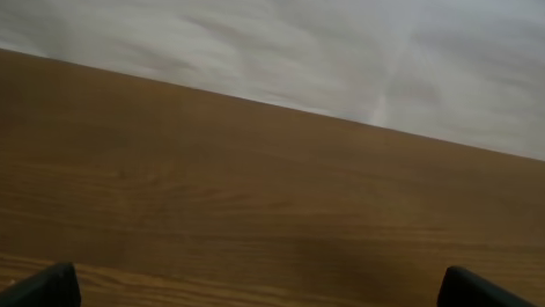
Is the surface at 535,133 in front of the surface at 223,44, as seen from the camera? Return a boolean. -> False
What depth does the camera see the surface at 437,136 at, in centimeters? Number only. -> 70.1
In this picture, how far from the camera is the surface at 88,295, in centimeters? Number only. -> 26.1
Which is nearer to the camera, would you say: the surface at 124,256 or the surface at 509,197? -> surface at 124,256
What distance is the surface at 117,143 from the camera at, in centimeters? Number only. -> 43.0
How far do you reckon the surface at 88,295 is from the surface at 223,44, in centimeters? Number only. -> 43.1
